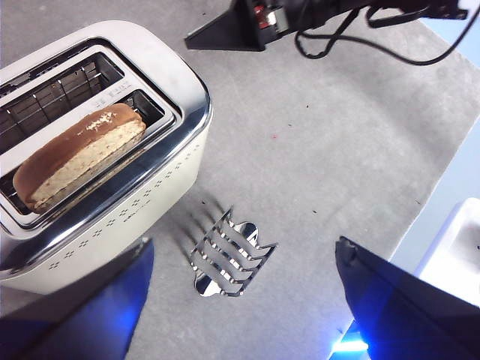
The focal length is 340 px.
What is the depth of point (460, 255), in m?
0.53
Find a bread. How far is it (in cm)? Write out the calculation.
Pixel: (73, 157)
Opposite edges: (19, 197), (134, 112)
Apparent span = sqrt((134 - 19)**2 + (197 - 112)**2) = 143 px
Real span ~ 9.8 cm
Depth = focal length * real span / apparent span = 340 * 9.8 / 143 = 23.3 cm
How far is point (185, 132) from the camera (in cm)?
31.1
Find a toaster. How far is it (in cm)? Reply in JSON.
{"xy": [97, 67], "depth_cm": 33.6}
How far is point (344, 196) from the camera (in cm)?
53.1
